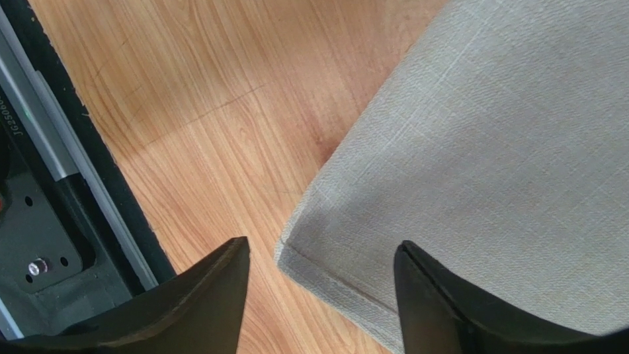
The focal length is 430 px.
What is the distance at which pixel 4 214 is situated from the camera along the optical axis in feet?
0.86

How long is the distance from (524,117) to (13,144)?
0.853 feet

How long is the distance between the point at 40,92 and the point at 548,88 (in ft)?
0.82

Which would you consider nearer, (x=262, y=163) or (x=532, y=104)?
(x=532, y=104)

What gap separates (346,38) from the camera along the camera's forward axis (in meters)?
0.17

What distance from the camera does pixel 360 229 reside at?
18.0 cm

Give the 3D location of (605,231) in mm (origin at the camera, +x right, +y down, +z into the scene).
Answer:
(105, 20, 151)

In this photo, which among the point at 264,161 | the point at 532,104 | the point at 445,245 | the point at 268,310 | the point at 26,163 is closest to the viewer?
the point at 532,104

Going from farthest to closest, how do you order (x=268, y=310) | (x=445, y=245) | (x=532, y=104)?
(x=268, y=310), (x=445, y=245), (x=532, y=104)

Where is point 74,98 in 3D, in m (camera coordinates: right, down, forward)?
(-0.127, -0.042, 0.229)

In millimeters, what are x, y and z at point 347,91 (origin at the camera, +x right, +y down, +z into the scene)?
(13, -34, 173)

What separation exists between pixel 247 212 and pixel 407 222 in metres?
0.08

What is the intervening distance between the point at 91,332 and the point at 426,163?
128 millimetres

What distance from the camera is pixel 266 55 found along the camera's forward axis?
182mm

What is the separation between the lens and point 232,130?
7.80 inches

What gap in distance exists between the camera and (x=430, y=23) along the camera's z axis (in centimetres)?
15.5

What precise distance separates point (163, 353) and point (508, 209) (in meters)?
0.14

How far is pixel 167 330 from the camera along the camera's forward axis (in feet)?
0.24

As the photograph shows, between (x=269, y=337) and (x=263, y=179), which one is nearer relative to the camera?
(x=263, y=179)

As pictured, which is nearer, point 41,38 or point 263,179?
point 263,179

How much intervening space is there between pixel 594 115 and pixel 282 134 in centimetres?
11.8

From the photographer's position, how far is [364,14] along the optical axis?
16.3 centimetres

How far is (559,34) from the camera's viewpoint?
0.462 feet
